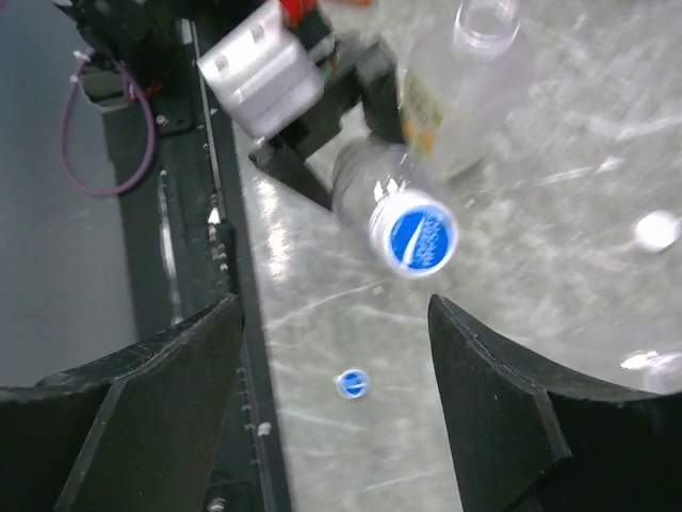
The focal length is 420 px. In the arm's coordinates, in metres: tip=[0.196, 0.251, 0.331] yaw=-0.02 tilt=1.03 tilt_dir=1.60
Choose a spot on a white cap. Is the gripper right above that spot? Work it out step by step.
White cap: pixel (412, 228)
Where the gripper would land: (370, 314)
Error right in the picture ≈ 0.028 m
Error up in the picture ≈ 0.029 m
Picture right, in the arm's axes = (cos(yaw), sin(yaw)) = (cos(-0.02), sin(-0.02)) = (1.000, -0.020)
Picture up, in the arm's axes = (-sin(yaw), cos(yaw)) = (0.020, 1.000)
Move = error right · picture right + error up · picture up = 0.028 · (1.000, -0.020) + 0.029 · (0.020, 1.000) = (0.029, 0.028) m
New position = tip + move = (0.196, 0.251) + (0.029, 0.028) = (0.225, 0.279) m
Length of the move = √(0.029² + 0.028²) = 0.040 m
Lined up (within 0.02 m)? 0.040 ≥ 0.02, so no
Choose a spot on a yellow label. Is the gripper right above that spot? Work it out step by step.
Yellow label: pixel (422, 116)
Where the gripper would land: (370, 314)
Error right in the picture ≈ 0.051 m
Error up in the picture ≈ 0.168 m
Picture right, in the arm's axes = (cos(yaw), sin(yaw)) = (cos(-0.02), sin(-0.02)) = (1.000, -0.020)
Picture up, in the arm's axes = (-sin(yaw), cos(yaw)) = (0.020, 1.000)
Move = error right · picture right + error up · picture up = 0.051 · (1.000, -0.020) + 0.168 · (0.020, 1.000) = (0.054, 0.167) m
New position = tip + move = (0.196, 0.251) + (0.054, 0.167) = (0.250, 0.418) m
Length of the move = √(0.054² + 0.167²) = 0.176 m
Lined up (within 0.02 m)? 0.176 ≥ 0.02, so no
